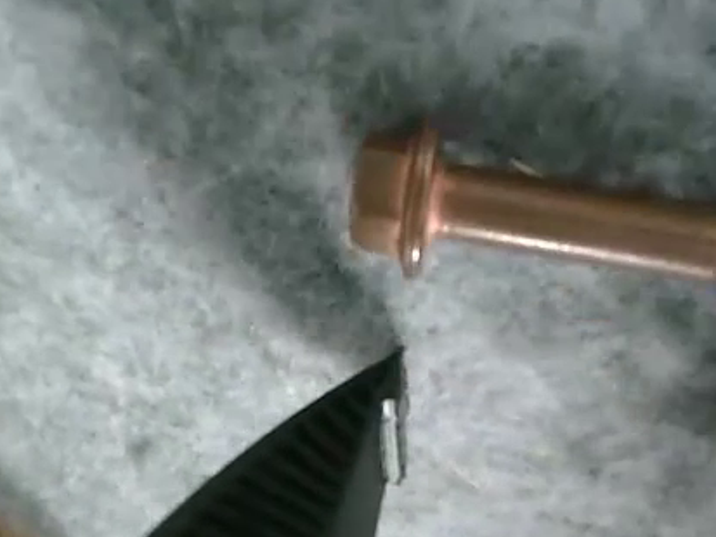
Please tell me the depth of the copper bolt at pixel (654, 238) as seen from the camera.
Roughly 9.4 cm
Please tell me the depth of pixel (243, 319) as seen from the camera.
Roughly 12.6 cm
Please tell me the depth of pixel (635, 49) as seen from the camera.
Roughly 8.7 cm
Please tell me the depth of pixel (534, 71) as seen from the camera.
Roughly 9.2 cm
